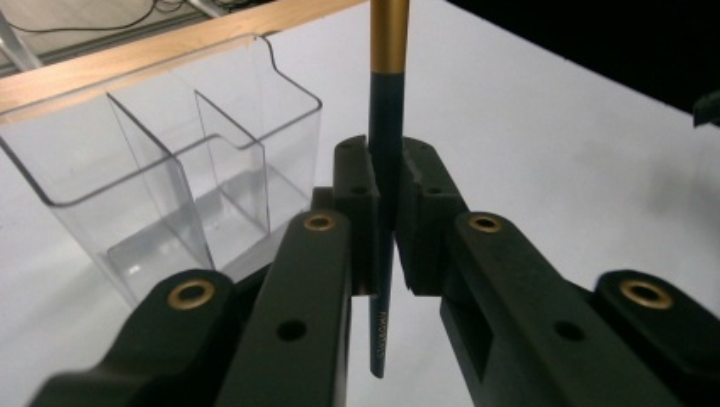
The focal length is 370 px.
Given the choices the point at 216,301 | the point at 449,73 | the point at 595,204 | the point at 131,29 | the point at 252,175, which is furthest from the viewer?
the point at 131,29

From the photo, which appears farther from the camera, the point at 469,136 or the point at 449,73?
the point at 449,73

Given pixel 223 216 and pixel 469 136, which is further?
pixel 469 136

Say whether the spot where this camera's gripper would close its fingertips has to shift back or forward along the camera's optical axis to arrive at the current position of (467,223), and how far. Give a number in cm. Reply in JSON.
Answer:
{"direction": "back", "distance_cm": 2.8}

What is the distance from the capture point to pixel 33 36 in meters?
1.386

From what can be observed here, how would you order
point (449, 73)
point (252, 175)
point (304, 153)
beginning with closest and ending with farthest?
point (252, 175), point (304, 153), point (449, 73)

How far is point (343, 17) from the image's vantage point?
46.3cm

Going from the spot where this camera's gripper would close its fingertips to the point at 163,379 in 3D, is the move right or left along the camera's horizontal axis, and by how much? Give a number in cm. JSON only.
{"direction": "left", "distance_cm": 3.0}

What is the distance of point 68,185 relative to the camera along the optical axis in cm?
17.2

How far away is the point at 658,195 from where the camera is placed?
12.95 inches

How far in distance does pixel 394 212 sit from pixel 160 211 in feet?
0.347

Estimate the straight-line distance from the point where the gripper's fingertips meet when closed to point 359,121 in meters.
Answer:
0.239

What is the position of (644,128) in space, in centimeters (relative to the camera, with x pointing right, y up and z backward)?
(30.9, 8.2, -39.7)

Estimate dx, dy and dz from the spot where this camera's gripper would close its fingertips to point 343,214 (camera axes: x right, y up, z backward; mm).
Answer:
(-8, -7, 24)

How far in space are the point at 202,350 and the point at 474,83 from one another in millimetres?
413

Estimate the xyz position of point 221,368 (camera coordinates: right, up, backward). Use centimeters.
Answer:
(-2.2, -2.7, -5.9)

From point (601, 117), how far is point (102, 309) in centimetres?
47.5

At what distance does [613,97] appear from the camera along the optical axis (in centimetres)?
43.0

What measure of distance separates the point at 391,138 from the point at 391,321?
0.146m

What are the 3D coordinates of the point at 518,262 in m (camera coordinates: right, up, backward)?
(0.029, -0.011, -0.068)

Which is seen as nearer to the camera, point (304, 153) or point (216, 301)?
point (216, 301)

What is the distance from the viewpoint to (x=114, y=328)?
0.195 m

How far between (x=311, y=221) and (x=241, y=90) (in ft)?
0.587

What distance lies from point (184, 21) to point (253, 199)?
1.778 meters

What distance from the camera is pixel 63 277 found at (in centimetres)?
20.8

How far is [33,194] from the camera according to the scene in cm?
24.1

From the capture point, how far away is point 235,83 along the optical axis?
0.222 meters
